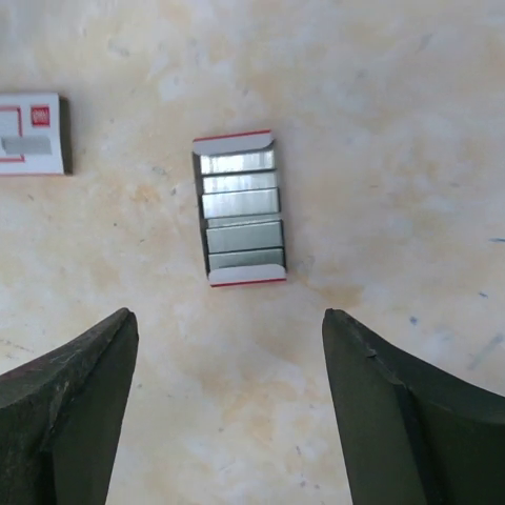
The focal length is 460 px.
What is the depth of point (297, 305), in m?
0.235
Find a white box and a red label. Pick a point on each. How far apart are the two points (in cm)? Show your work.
White box: at (0, 137), depth ~ 22.6 cm
Red label: at (38, 109), depth ~ 22.2 cm
Gap in the image plane ~ 2.4 cm
Depth gap = 22.6 - 22.2 = 0.4 cm
Straight-line distance = sqrt(gap in the image plane**2 + depth gap**2) = sqrt(2.4**2 + 0.4**2) = 2.4 cm
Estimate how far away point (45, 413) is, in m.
0.077
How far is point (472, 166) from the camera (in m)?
0.214
